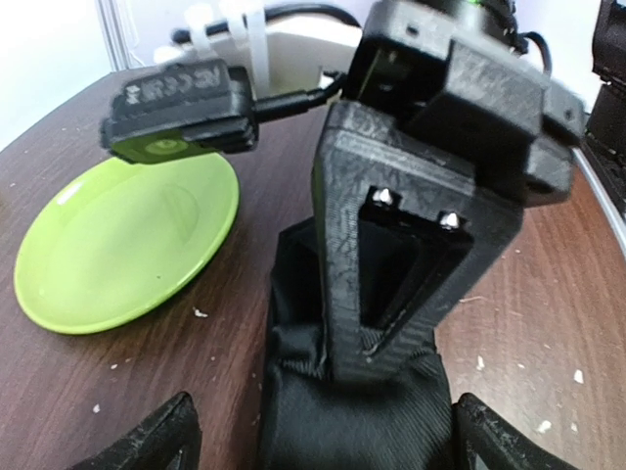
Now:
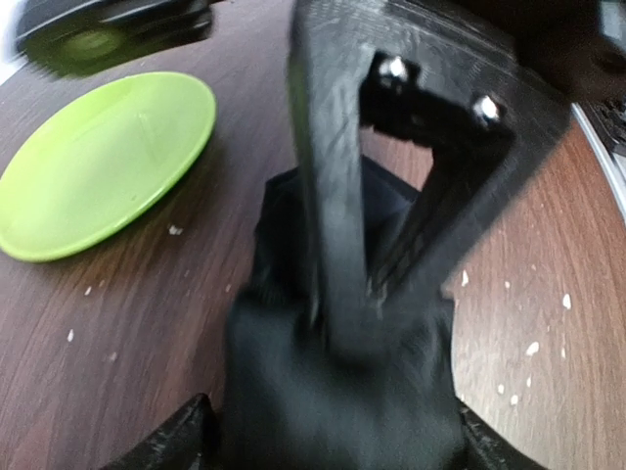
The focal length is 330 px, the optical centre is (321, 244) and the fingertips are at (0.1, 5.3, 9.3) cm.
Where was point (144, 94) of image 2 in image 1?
[172, 166]
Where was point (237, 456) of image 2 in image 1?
out of view
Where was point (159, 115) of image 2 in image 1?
[187, 190]
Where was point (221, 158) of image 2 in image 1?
[244, 240]
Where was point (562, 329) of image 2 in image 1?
[574, 405]
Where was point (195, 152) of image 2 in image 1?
[221, 235]
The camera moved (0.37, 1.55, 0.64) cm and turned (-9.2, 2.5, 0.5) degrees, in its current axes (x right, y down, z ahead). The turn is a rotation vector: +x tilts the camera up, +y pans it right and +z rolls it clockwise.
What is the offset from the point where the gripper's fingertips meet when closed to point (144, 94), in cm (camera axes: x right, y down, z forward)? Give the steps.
Match in image 1: (172, 166)
Lens distortion: too large to triangulate
Depth ~ 18.6 cm
Right of the camera ~ -12.0 cm
Down from the camera ~ -10.2 cm
Offset = (right, down, depth) - fingertips = (-12.0, -10.2, 18.6) - (0.1, 5.3, 9.3) = (-12.1, -15.5, 9.3) cm
Between the fingers? no
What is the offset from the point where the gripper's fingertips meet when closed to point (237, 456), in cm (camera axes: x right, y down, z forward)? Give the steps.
Match in image 1: out of view, so can't triangulate
Depth ~ 7.9 cm
Right of the camera ~ -2.4 cm
Down from the camera ~ 6.1 cm
Offset = (right, down, depth) - fingertips = (-2.4, 6.1, 7.9) - (0.1, 5.3, 9.3) = (-2.5, 0.8, -1.4) cm
Between the fingers? maybe
